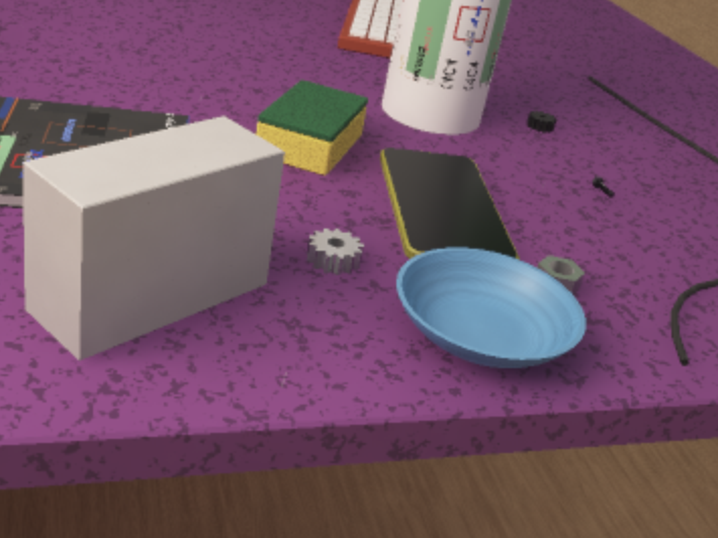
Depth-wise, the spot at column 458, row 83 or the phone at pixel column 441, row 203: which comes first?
Pretty sure it's the phone at pixel column 441, row 203.

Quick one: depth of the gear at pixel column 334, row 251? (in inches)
21.2 inches from the camera.

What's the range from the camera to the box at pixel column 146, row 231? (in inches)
Around 16.8 inches.

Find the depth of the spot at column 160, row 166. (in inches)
The camera is 17.1 inches from the spot at column 160, row 166.

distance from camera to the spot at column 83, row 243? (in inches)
Around 15.8 inches.

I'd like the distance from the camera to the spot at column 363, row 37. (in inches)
Roughly 35.2 inches.

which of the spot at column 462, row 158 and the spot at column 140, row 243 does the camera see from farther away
The spot at column 462, row 158, by depth.

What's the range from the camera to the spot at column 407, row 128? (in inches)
29.5 inches or so.

